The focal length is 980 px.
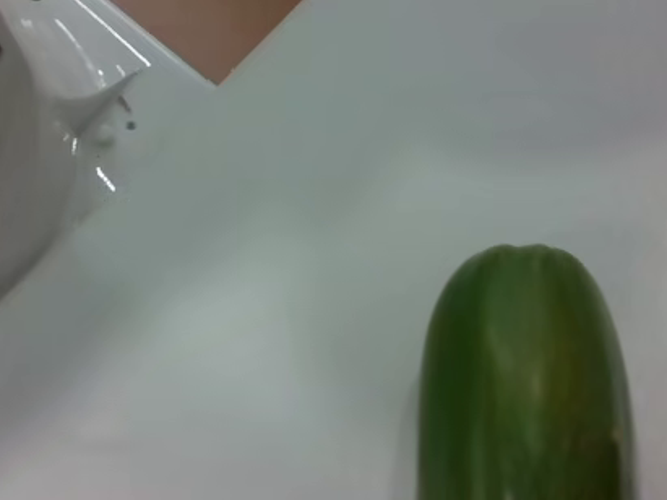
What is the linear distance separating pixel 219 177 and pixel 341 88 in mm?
38

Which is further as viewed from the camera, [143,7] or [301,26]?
[143,7]

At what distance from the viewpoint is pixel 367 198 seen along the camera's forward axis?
241mm

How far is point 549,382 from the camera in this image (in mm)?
183

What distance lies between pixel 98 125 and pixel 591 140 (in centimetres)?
56.6

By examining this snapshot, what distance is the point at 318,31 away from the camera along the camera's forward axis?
0.250 metres

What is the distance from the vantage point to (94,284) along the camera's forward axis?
0.758 feet

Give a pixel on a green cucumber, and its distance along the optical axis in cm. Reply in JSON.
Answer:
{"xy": [531, 447], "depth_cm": 17.8}

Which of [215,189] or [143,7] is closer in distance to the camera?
[215,189]

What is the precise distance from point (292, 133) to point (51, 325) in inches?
2.93

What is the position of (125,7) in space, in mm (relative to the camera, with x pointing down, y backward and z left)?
(-262, -1058, 224)

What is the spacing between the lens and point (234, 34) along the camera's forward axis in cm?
105.8

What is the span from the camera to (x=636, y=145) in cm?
24.8

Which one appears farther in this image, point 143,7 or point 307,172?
point 143,7

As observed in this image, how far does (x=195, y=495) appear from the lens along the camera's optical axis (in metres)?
0.222

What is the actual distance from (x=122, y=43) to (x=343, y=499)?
0.612m

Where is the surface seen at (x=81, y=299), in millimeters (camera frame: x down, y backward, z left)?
(12, -230, 59)

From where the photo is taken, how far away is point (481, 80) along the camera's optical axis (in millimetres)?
250
